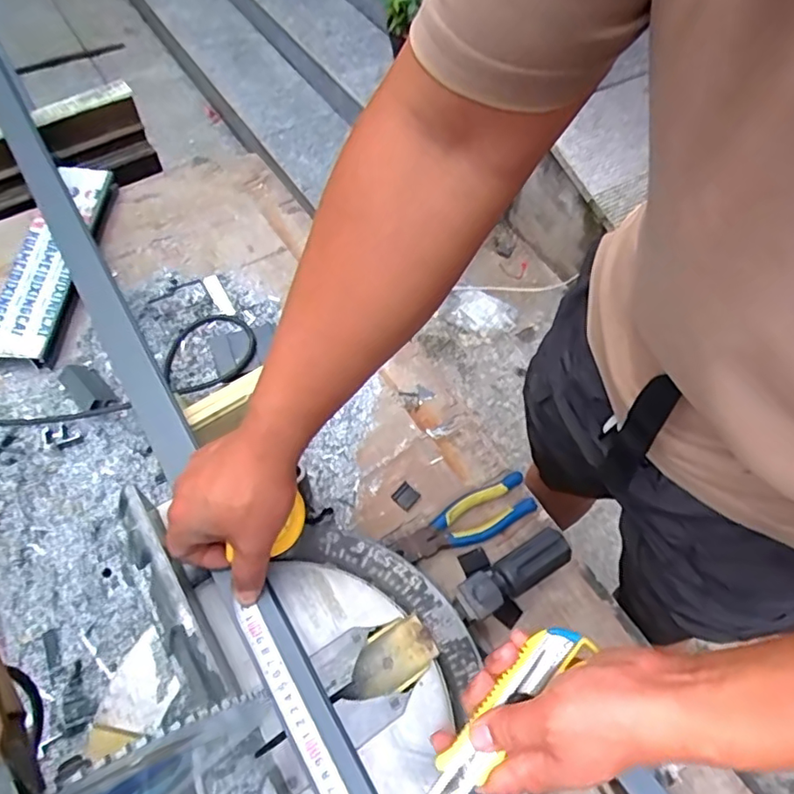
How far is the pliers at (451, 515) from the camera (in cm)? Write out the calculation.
Edge pixels: (386, 545), (523, 476)
Actual span across the view ≈ 16.9 cm
Span in the image = √((523 − 386)² + (545 − 476)²) = 153 px
Focal length ≈ 570 px
Distance from the camera = focal length × actual span / span in the image = 570 × 16.9 / 153 = 63.0 cm
